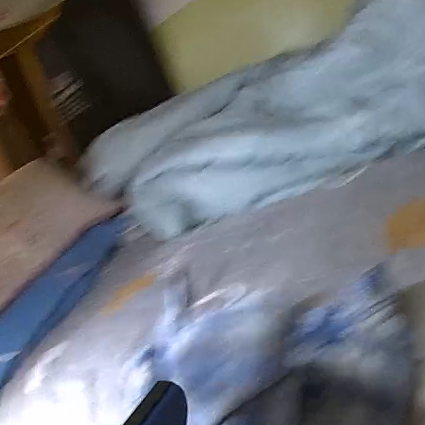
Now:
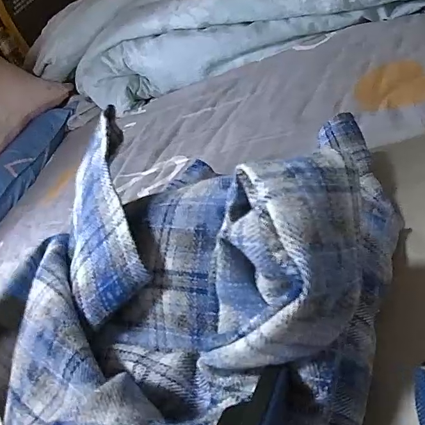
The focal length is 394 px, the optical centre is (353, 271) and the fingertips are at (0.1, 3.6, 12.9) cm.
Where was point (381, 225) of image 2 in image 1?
[402, 359]
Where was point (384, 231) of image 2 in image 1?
[405, 363]
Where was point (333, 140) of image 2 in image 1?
[366, 292]
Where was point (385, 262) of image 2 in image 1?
[406, 384]
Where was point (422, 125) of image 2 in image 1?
out of view
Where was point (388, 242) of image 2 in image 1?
[408, 370]
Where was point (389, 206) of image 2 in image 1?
[410, 342]
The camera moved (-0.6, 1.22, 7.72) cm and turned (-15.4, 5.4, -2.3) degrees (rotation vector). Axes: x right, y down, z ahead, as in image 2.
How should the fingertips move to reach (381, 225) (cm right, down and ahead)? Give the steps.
Match in image 1: (402, 359)
Lens distortion: too large to triangulate
Estimated depth ≈ 19.2 cm
Right of the camera = (x - centre x) × depth / focal length = (381 - 353) × 19.2 / 394 = 1.4 cm
Down from the camera = (y - centre y) × depth / focal length = (225 - 271) × 19.2 / 394 = -2.2 cm
Offset = (right, down, depth) - fingertips = (1.4, -2.2, 19.2) - (0.1, 3.6, 12.9) = (1.3, -5.8, 6.3) cm
Would the fingertips close on that exact spot? no
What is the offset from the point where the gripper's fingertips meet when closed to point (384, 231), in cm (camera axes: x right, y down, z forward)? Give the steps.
Match in image 1: (405, 363)
Lens distortion: too large to triangulate
Estimated depth ≈ 19.2 cm
Right of the camera = (x - centre x) × depth / focal length = (384 - 353) × 19.2 / 394 = 1.5 cm
Down from the camera = (y - centre y) × depth / focal length = (231 - 271) × 19.2 / 394 = -1.9 cm
Offset = (right, down, depth) - fingertips = (1.5, -1.9, 19.2) - (0.1, 3.6, 12.9) = (1.4, -5.5, 6.3) cm
Would the fingertips close on that exact spot? no
